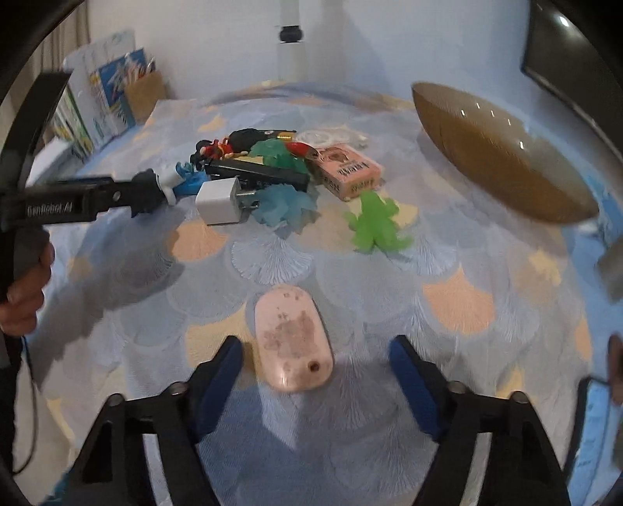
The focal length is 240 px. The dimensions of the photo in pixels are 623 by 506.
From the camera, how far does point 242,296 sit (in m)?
0.14

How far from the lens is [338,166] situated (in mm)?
177

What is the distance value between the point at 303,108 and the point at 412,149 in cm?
15.2

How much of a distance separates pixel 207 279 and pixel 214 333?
3.8 centimetres

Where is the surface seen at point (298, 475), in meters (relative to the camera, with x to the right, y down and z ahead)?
(-0.007, 0.092, 0.082)

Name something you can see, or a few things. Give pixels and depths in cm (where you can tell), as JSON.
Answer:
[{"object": "green toy", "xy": [376, 222], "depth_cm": 14.8}, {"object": "pink box", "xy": [349, 173], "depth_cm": 17.1}, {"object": "phone", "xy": [596, 436]}, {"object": "pink oval tag", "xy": [292, 335], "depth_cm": 11.2}]

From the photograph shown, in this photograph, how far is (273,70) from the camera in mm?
329

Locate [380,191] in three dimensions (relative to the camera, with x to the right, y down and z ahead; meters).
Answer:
(0.056, -0.070, 0.187)

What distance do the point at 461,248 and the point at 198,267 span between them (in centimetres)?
18.8

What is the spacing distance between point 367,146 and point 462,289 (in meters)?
0.18

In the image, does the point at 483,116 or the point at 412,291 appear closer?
the point at 412,291

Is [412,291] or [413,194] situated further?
[413,194]

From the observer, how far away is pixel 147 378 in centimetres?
10.6

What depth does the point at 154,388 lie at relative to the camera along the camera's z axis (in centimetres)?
10.3

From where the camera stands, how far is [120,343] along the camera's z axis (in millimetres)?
115

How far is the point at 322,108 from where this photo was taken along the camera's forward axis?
0.874 feet

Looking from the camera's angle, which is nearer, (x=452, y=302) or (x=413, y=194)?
(x=452, y=302)

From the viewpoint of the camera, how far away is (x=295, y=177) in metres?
0.16
